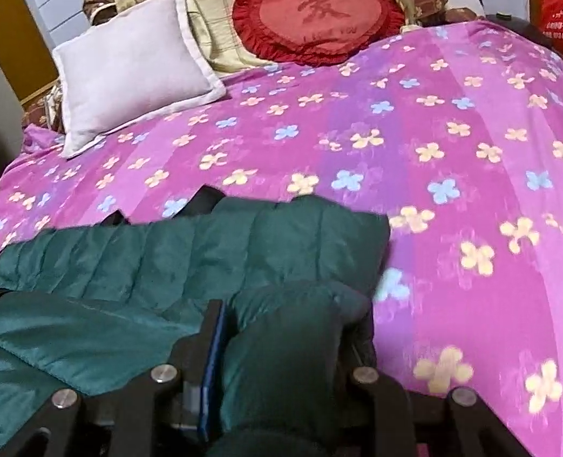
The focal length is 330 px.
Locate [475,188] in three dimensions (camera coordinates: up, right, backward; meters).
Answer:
(0.043, 0.217, -0.321)

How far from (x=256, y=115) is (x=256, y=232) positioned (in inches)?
14.08

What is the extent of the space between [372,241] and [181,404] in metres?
0.20

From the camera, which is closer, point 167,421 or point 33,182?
point 167,421

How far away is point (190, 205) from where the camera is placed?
0.34 m

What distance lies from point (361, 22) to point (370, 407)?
0.88 meters

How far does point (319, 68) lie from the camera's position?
0.74 metres

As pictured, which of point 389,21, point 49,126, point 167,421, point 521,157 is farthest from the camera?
point 49,126

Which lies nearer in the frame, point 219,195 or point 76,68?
point 219,195

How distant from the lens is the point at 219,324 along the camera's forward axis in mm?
98

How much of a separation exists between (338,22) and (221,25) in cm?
32.6

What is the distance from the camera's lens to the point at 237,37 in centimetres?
81.5

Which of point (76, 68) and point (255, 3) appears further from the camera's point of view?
point (255, 3)

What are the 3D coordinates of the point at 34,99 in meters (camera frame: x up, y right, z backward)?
(0.581, -1.094, -1.089)

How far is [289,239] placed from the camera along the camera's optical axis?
9.58 inches

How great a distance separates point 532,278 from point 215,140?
47.8 cm

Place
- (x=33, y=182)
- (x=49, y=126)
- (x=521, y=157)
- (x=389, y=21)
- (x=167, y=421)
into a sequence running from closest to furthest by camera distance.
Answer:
(x=167, y=421) < (x=521, y=157) < (x=33, y=182) < (x=389, y=21) < (x=49, y=126)

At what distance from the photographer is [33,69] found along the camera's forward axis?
0.98 meters

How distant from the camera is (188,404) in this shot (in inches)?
2.74

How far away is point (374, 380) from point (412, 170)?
33.4 cm

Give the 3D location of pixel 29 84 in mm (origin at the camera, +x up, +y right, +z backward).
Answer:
(635, -1087, -1032)

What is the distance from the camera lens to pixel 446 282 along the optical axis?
0.26 meters

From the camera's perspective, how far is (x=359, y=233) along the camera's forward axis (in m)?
0.24
